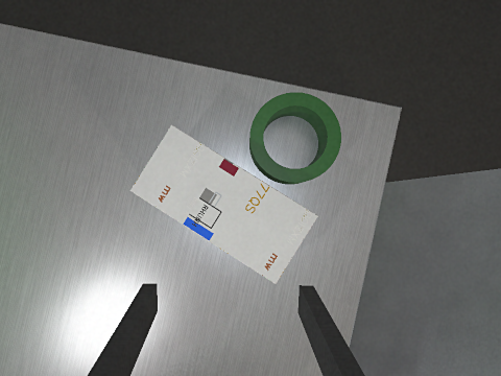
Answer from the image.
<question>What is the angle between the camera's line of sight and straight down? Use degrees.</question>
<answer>2</answer>
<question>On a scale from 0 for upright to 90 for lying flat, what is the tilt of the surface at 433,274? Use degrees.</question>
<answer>0</answer>
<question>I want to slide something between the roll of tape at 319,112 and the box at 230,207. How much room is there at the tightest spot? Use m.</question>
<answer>0.013</answer>
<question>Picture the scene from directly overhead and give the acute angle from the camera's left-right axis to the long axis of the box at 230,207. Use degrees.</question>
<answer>32</answer>
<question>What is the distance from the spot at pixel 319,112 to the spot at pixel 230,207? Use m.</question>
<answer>0.158</answer>
